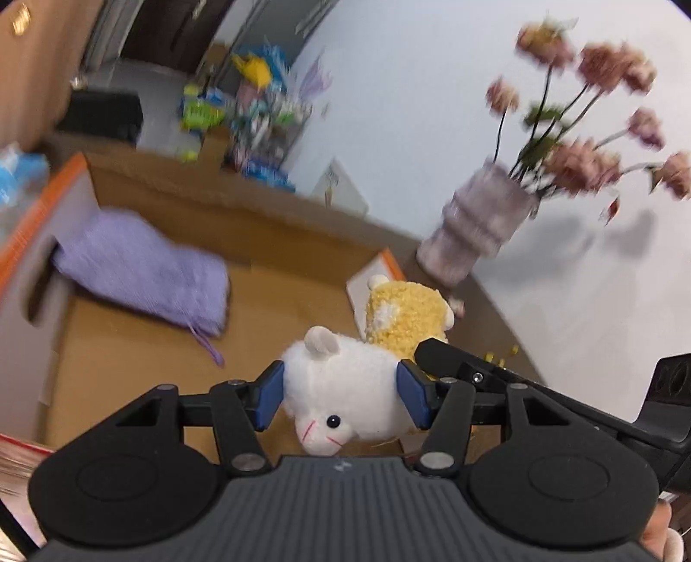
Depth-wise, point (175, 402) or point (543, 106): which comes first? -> Point (175, 402)
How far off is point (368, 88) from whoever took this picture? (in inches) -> ~51.5 inches
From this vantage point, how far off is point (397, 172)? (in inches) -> ~42.7 inches
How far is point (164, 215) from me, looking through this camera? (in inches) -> ~9.9 inches
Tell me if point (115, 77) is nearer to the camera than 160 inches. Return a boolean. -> True
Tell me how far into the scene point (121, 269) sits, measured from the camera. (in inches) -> ~7.7 inches
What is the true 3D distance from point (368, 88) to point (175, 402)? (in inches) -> ~62.1 inches
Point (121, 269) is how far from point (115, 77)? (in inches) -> ~148.5 inches
